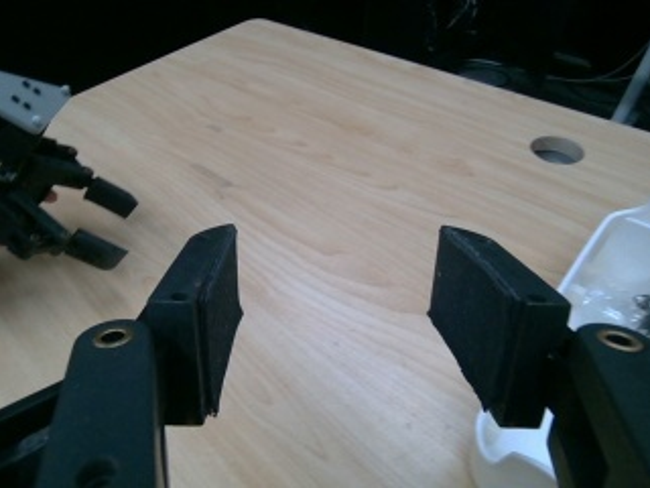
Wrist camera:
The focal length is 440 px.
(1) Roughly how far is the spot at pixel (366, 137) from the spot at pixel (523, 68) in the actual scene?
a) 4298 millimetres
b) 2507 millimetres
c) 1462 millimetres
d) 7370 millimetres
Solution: c) 1462 millimetres
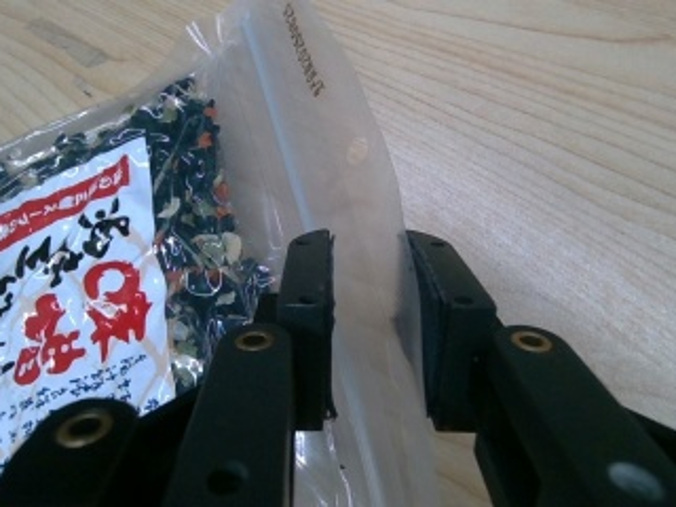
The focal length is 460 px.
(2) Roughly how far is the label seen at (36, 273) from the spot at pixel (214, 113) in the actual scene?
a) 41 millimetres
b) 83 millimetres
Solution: b) 83 millimetres
